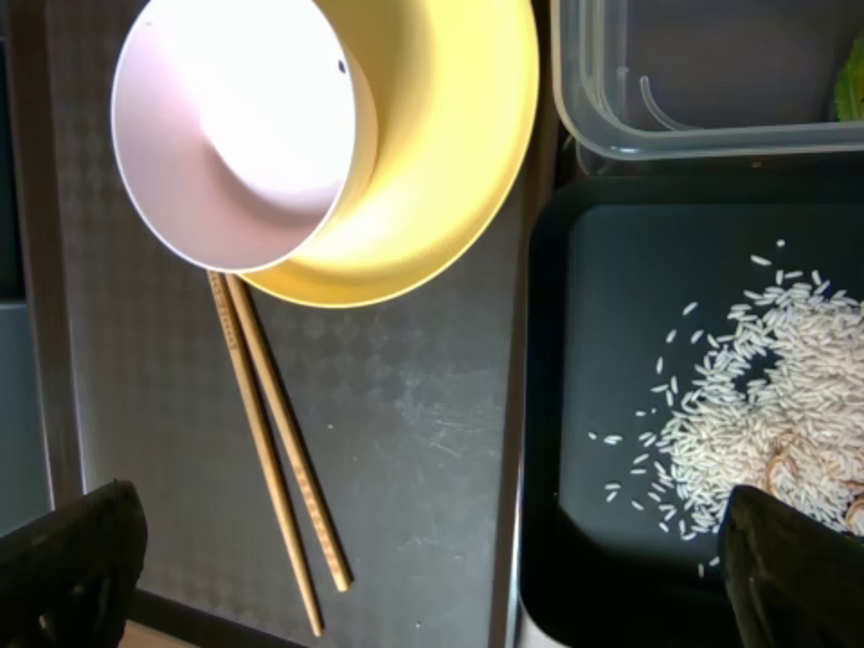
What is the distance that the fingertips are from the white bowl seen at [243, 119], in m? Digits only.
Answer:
0.246
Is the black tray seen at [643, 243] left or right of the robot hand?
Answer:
right
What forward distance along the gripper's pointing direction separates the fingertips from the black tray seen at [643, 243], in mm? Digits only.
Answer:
154
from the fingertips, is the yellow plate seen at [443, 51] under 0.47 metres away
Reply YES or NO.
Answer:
YES.
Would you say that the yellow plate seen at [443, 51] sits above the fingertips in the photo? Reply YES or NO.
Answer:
YES.
